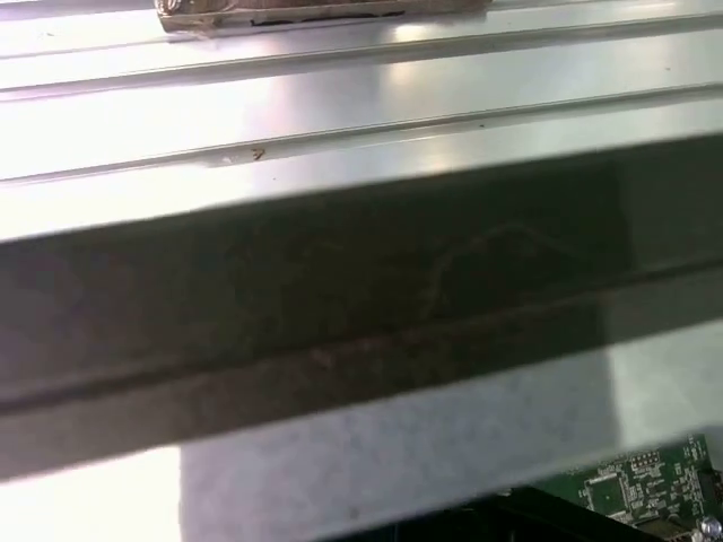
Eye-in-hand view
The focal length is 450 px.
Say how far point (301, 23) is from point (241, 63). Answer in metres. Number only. 0.036
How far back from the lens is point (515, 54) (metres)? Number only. 0.229
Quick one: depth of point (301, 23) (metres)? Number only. 0.214
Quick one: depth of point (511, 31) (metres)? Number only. 0.229
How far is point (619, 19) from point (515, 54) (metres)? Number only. 0.066
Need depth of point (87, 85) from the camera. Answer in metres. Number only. 0.196
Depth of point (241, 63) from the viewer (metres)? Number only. 0.208
